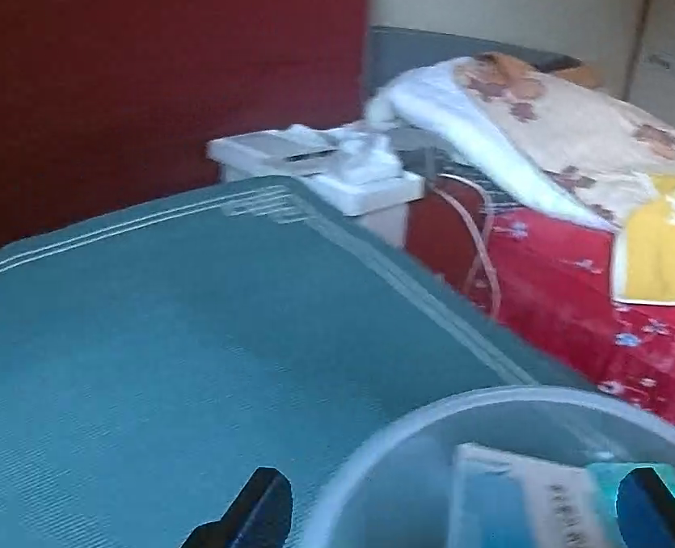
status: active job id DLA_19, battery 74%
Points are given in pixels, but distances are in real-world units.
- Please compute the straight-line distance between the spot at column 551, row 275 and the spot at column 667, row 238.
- 0.318 m
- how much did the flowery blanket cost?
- can't tell from a photo
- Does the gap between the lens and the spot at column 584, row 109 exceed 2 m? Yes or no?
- no
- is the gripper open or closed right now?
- it's open
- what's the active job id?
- DLA_19
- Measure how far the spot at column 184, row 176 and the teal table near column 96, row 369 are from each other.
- 1.023 m
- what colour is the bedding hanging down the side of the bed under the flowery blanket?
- red with small flowers
